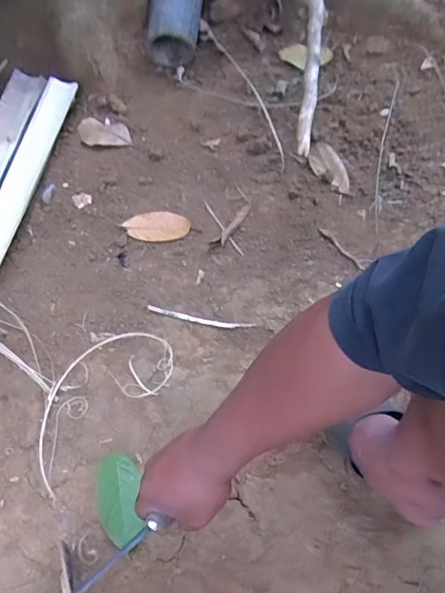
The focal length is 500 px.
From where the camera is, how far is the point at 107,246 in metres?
0.824

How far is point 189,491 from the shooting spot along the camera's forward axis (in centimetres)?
47.6

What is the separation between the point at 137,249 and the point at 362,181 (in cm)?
39.7

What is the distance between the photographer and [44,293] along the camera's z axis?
793mm

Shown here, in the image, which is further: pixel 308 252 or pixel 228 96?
pixel 228 96

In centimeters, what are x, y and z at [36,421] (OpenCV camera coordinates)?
(-26.5, 17.8, 69.5)

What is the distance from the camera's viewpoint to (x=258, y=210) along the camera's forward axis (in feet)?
2.769

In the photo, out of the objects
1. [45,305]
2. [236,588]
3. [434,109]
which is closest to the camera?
[236,588]

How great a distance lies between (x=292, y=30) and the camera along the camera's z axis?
3.283 feet

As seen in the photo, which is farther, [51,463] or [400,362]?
[51,463]

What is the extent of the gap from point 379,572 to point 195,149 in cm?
70.8

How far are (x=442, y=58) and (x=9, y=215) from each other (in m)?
0.831

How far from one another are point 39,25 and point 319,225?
25.45 inches

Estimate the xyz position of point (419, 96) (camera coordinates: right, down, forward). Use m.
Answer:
(0.360, -0.366, 0.966)

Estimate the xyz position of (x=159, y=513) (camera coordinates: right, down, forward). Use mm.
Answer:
(-64, 222, 501)

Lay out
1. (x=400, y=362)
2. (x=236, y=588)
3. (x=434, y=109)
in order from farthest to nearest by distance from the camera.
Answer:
(x=434, y=109) → (x=236, y=588) → (x=400, y=362)

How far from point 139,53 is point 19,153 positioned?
316 millimetres

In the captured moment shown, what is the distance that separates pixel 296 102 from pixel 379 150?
171 millimetres

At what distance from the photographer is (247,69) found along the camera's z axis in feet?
3.273

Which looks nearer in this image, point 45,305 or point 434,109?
point 45,305

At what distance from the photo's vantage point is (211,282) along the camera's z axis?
2.600ft

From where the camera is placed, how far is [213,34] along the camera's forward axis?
3.380 ft

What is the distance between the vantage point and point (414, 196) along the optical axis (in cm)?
85.6
